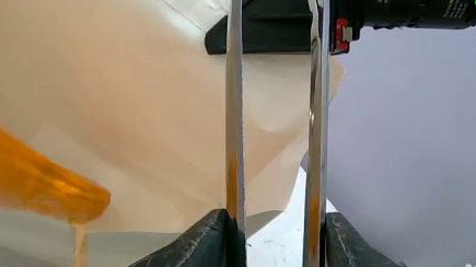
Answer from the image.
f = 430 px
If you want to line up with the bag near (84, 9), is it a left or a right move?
I'm going with left.
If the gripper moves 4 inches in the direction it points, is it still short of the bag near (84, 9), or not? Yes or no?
yes
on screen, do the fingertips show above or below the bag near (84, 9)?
The fingertips appear below the bag near (84, 9) in the photo.
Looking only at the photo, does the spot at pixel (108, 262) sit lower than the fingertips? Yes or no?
Yes.
